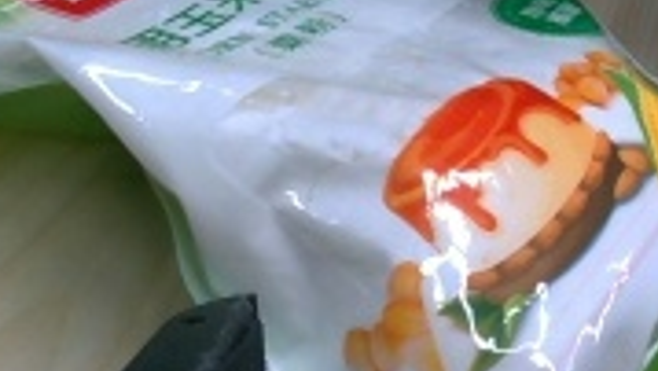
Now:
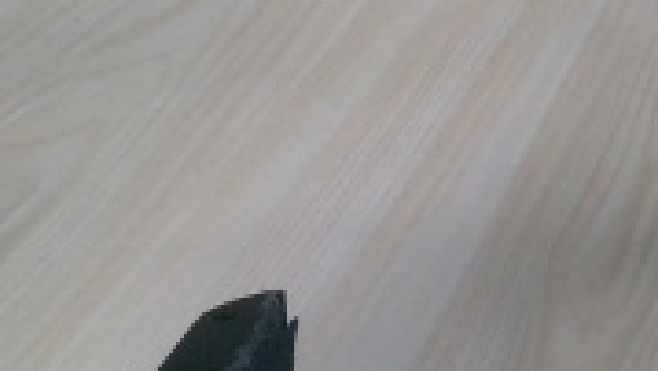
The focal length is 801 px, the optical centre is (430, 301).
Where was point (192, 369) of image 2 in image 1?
on the gripper
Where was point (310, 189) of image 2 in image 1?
out of view
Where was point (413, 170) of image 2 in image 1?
out of view
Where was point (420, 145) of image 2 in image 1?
out of view
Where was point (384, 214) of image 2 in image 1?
out of view
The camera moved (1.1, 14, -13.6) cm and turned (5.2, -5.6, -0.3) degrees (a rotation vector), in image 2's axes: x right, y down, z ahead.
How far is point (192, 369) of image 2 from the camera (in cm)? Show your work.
Match in image 1: it moves with the camera, so can't triangulate
Depth ~ 8.2 cm
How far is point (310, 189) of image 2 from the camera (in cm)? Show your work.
Match in image 1: out of view, so can't triangulate
Depth ~ 23.7 cm
